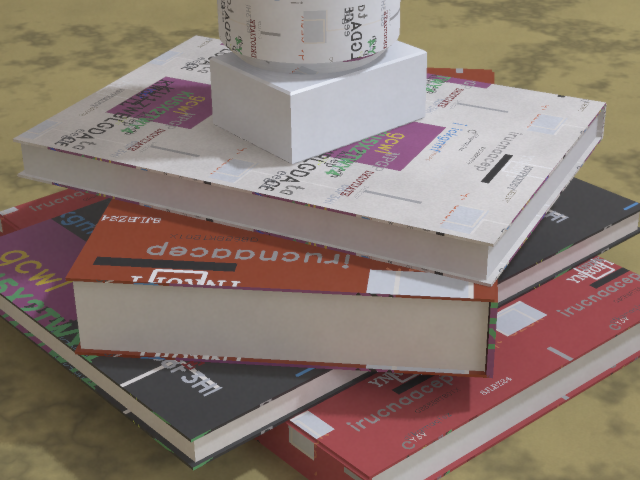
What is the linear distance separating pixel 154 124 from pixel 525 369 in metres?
0.15

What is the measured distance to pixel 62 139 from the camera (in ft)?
1.40

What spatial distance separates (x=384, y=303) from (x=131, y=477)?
0.09 m

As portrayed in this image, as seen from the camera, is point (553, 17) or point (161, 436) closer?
point (161, 436)

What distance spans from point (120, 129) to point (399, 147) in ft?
0.32

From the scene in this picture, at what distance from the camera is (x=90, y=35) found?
73.4 cm

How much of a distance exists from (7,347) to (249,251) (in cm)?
10.9

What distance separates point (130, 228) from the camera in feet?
1.31

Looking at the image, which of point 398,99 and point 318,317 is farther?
point 398,99

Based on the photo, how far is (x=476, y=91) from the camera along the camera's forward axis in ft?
1.52

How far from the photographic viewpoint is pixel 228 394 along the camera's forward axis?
366 mm

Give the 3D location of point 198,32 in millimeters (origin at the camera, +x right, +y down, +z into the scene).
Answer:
(-72, -123, 737)

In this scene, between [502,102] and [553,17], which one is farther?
[553,17]

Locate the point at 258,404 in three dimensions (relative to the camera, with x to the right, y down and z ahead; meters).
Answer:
(-0.018, 0.048, 0.361)

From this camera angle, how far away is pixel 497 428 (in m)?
0.39

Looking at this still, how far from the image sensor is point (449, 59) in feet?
2.27

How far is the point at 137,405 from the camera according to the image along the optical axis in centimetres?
37.1

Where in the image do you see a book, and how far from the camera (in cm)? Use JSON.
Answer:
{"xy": [341, 199], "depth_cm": 38.4}
